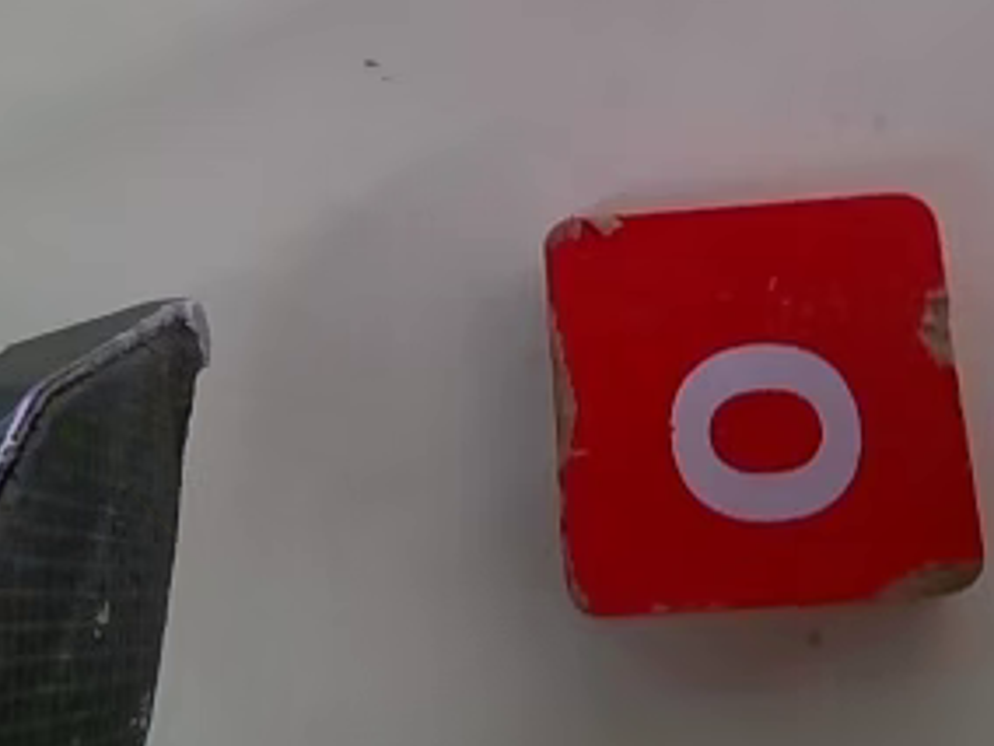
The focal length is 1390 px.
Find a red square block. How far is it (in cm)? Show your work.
Position in the image: (768, 408)
Endpoints: (554, 421), (959, 392)
Span in pixels = √((959 - 554)² + (421 - 392)²) = 406 px
Real span ≈ 3.0 cm
Distance = focal length × real span / span in pixels = 1390 × 3.0 / 406 = 10.3 cm
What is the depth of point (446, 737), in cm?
10.2
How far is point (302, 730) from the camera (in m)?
0.10
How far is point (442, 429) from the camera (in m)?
0.11
